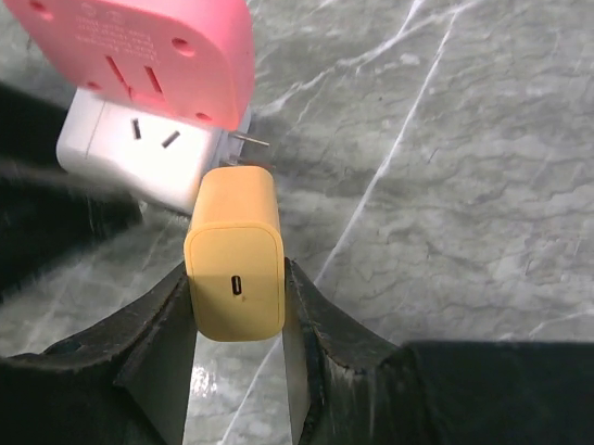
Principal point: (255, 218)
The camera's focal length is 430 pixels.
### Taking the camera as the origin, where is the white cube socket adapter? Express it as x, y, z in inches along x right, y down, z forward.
[-1.4, -0.8, 6.0]

